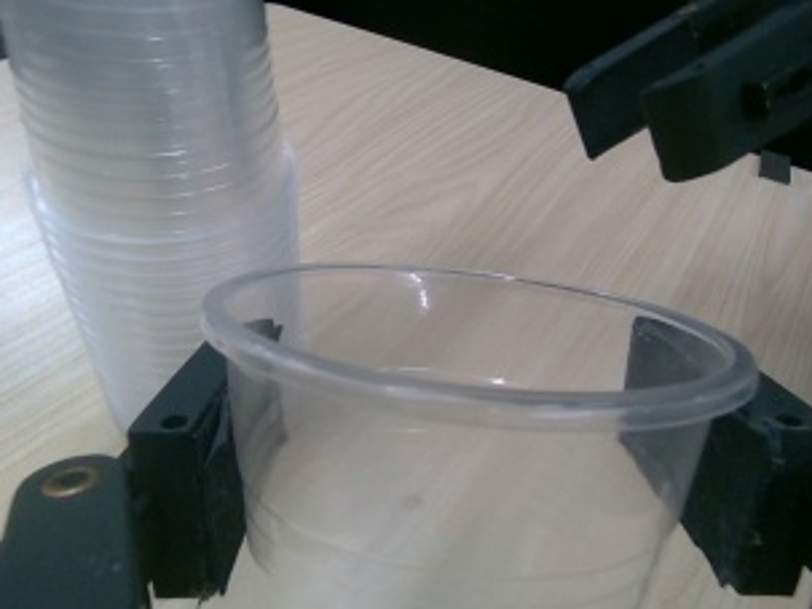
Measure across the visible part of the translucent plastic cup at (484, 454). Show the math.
Physical size ~ 5.6 cm
Edge pixels: (239, 454), (698, 454)
Apparent size = 698 - 239 = 459 px
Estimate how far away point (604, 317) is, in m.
0.113
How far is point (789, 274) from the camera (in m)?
0.321
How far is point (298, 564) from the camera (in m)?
0.071
